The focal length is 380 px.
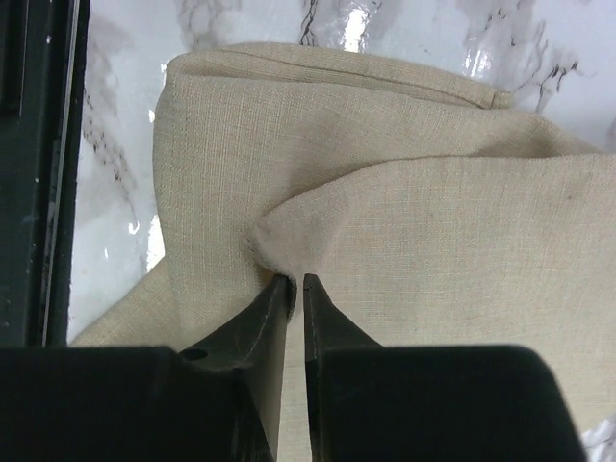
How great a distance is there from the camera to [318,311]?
0.102m

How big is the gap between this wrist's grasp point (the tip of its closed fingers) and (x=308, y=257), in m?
0.022

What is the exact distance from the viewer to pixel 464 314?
0.193 metres

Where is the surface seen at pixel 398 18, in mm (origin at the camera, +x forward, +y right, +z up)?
(168, 40, 96)

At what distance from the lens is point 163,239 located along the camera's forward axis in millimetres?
165

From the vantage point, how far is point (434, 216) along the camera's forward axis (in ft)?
0.582

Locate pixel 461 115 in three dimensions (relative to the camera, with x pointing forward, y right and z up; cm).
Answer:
(16.9, 6.8, 5.3)

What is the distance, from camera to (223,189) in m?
0.159

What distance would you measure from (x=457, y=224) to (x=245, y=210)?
99 millimetres

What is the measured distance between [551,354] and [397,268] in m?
0.108

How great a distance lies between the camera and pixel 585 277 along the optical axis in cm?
19.3

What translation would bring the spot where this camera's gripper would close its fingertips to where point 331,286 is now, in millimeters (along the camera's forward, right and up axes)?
(29, 16, -5)

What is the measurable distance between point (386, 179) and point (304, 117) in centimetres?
4.5

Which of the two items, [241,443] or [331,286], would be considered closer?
[241,443]

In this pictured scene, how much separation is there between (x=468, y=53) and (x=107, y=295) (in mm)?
206

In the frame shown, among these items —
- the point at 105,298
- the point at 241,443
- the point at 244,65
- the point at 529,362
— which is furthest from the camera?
the point at 105,298

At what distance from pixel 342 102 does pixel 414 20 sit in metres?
0.053

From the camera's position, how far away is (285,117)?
0.515 ft

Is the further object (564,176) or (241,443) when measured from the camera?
(564,176)

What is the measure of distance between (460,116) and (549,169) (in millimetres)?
49

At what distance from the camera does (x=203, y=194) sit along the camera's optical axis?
0.159m

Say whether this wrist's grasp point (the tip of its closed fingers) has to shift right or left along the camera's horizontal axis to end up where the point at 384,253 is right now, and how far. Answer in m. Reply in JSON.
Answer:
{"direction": "right", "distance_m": 0.041}

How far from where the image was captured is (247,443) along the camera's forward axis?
6.6 centimetres

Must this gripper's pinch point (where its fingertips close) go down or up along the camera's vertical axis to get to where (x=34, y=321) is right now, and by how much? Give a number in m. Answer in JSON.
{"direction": "down", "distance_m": 0.023}

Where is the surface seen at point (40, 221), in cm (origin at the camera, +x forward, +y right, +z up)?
(17.0, -12.3, 0.5)

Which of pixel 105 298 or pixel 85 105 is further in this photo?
pixel 105 298

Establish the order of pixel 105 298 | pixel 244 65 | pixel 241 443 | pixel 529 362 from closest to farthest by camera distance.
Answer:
pixel 529 362, pixel 241 443, pixel 244 65, pixel 105 298
